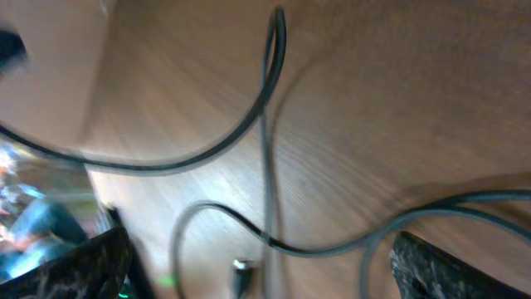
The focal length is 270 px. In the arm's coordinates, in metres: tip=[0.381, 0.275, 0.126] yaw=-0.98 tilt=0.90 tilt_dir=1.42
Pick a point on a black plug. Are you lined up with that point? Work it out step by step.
Black plug: pixel (242, 267)
Where the gripper would land if lowered vertically: (391, 215)
Error right in the picture ≈ -0.151 m
Error up in the picture ≈ -0.065 m
Picture right, in the arm's axes = (cos(yaw), sin(yaw)) = (cos(-0.98), sin(-0.98)) = (0.557, -0.830)
Picture up, in the arm's axes = (-sin(yaw), cos(yaw)) = (0.830, 0.557)
Move = error right · picture right + error up · picture up = -0.151 · (0.557, -0.830) + (-0.065) · (0.830, 0.557) = (-0.138, 0.089) m
New position = tip + move = (0.381, 0.275) + (-0.138, 0.089) = (0.243, 0.364) m
Length of the move = √((-0.138)² + 0.089²) = 0.164 m
Lined up (within 0.02 m)? 0.164 ≥ 0.02, so no
